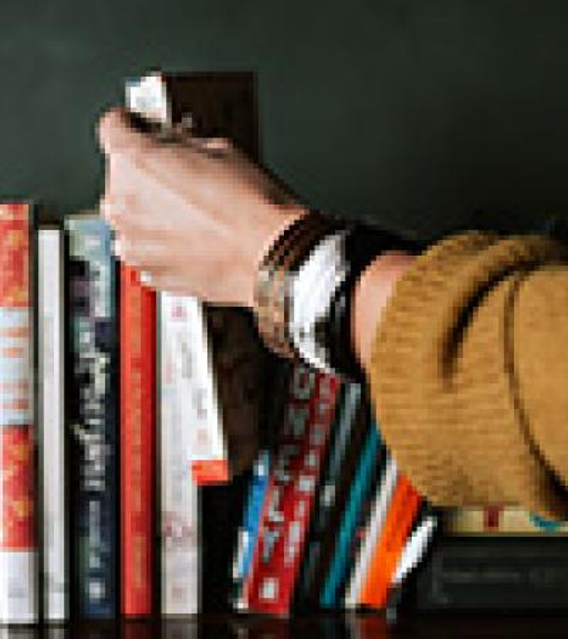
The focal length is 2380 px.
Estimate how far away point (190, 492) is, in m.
1.309
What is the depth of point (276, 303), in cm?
100.3
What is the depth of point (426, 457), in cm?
93.2
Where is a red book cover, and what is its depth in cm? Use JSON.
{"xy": [138, 440], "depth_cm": 130.6}
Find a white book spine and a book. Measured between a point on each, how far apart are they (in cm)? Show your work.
White book spine: at (53, 422), depth ≈ 130.3 cm
Book: at (94, 416), depth ≈ 130.5 cm
Difference in the image plane ≈ 2.3 cm
Depth difference = 130.5 - 130.3 = 0.2 cm
Total distance = √(difference in the image plane² + depth difference²) = √(2.3² + 0.2²) = 2.3 cm
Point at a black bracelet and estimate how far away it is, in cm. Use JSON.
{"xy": [344, 294], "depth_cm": 98.4}
